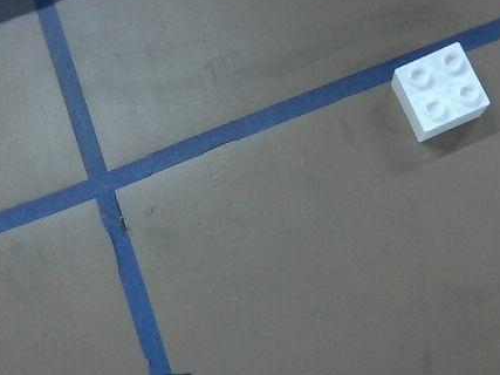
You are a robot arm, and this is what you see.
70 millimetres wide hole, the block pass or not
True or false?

True

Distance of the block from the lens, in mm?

About 242 millimetres

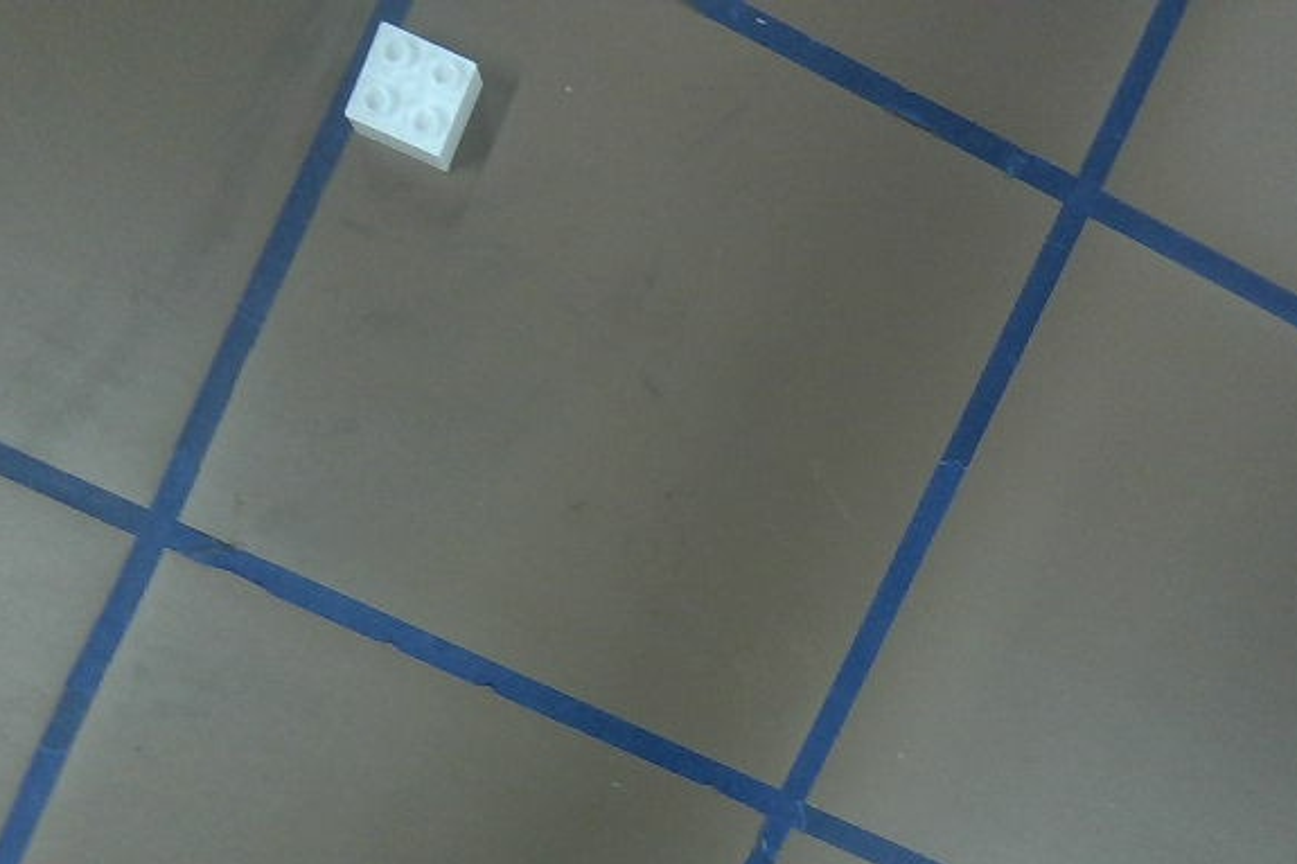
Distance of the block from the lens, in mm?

About 330 millimetres

